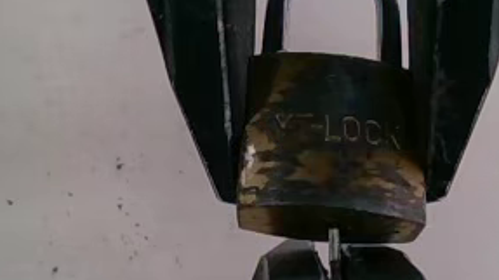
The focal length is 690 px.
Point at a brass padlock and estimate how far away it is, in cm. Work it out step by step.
Location: (331, 162)
Edge pixels: (247, 96), (411, 96)
Apparent size = 411 - 247 = 164 px
True size ≈ 2.1 cm
Distance = focal length · true size / apparent size = 690 · 2.1 / 164 = 8.8 cm
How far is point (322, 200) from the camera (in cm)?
8.2
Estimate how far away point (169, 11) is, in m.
0.079
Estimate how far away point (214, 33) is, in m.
0.080
